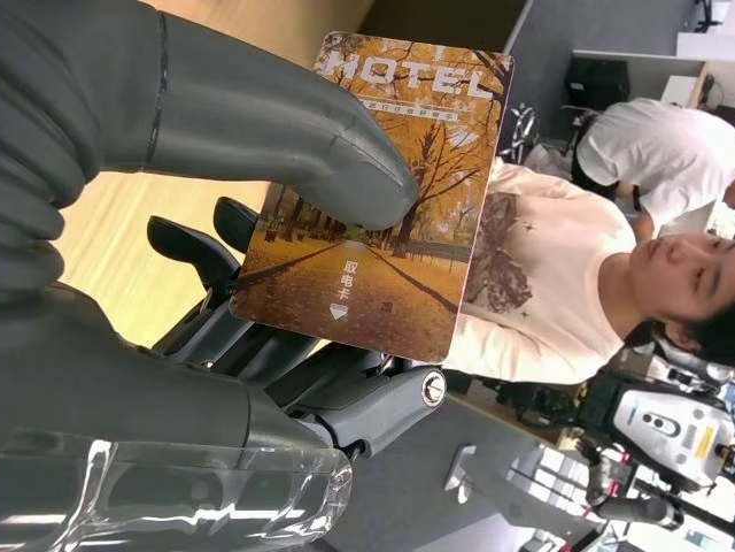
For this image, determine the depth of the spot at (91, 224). 39 cm.
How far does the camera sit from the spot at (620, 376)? 192 cm.
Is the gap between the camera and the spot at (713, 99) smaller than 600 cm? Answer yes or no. Yes.
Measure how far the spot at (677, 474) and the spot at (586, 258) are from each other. 143 cm.
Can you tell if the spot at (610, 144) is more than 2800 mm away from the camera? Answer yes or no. No.
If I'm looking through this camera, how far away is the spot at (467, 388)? 234 cm.
